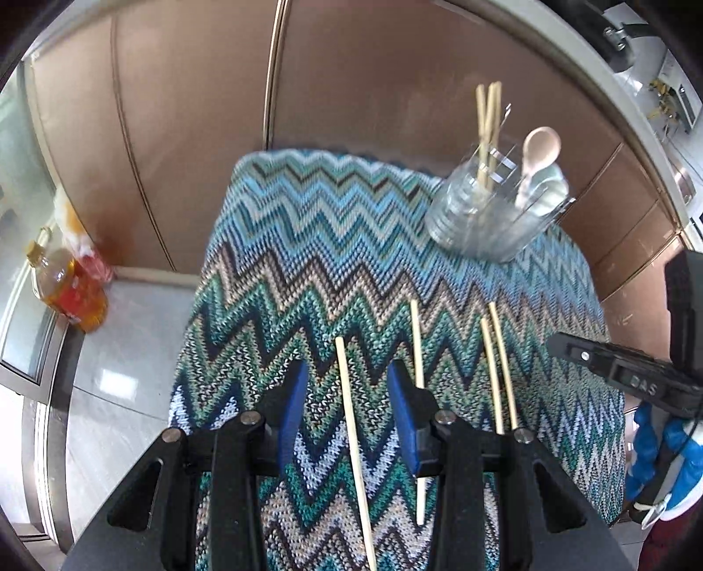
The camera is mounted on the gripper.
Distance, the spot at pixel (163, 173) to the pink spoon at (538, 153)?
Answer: 21.6 inches.
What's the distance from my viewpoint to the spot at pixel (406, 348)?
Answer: 8.7 inches.
